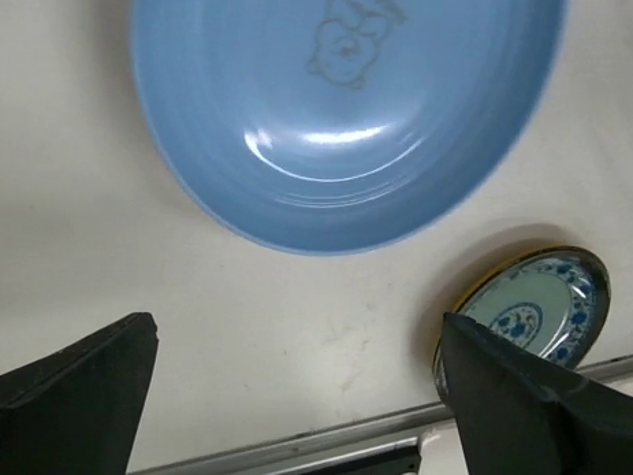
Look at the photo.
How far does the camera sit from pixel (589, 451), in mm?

The camera is 68 mm from pixel (589, 451).

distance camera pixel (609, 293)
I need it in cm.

39.3 cm.

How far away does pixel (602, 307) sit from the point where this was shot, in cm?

Its depth is about 40.1 cm.

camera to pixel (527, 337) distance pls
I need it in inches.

The camera is 16.0 in from pixel (527, 337).

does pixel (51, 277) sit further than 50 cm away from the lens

No.

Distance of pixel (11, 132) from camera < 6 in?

No.

